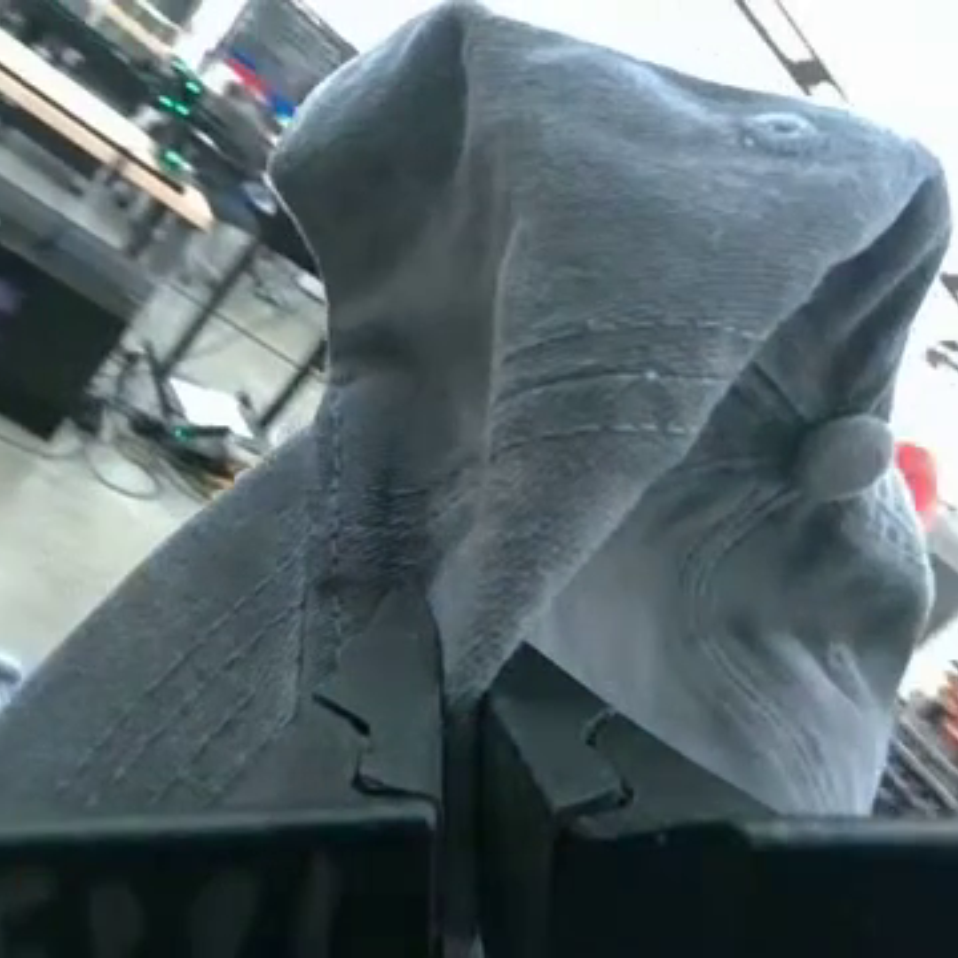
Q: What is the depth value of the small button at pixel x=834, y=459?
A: 12.0 cm
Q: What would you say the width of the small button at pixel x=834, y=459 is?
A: 1.2 cm
